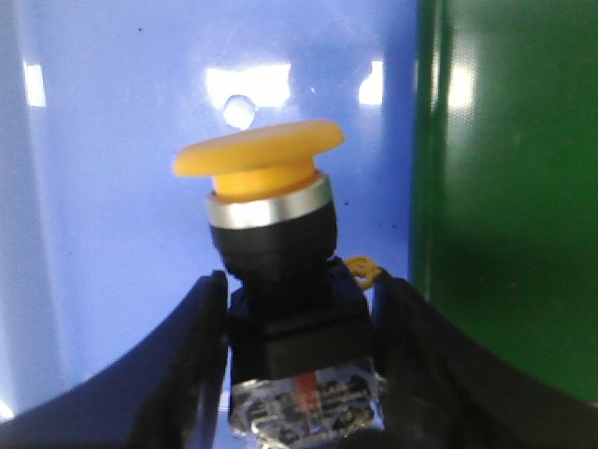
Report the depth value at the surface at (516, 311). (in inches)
roughly 6.7 in
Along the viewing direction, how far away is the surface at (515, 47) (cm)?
roughly 14.7 cm
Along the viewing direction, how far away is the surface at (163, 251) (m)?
roughly 0.239 m
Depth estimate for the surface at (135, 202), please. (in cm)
roughly 23.6 cm
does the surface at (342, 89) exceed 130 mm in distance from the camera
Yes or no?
yes
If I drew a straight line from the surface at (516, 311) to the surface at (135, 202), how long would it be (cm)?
roughly 18.1 cm
